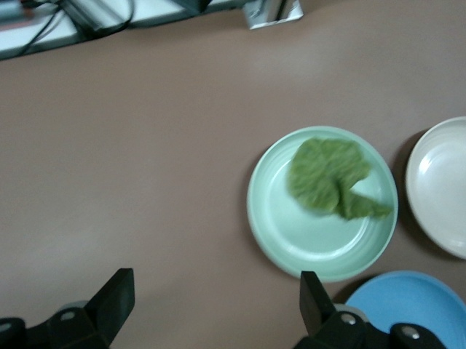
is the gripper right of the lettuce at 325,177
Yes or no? No.
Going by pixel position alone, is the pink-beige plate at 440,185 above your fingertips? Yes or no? Yes.
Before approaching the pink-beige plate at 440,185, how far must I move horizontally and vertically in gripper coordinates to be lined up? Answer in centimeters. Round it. 31cm to the right / 3cm up.
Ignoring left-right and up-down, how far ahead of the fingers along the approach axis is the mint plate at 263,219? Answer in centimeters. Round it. 20cm.
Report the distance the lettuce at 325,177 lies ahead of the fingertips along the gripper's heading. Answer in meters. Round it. 0.22m.
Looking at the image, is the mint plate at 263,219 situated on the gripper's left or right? Right.
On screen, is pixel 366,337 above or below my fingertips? Below.
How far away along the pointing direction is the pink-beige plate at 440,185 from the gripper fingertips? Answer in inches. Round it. 10in.
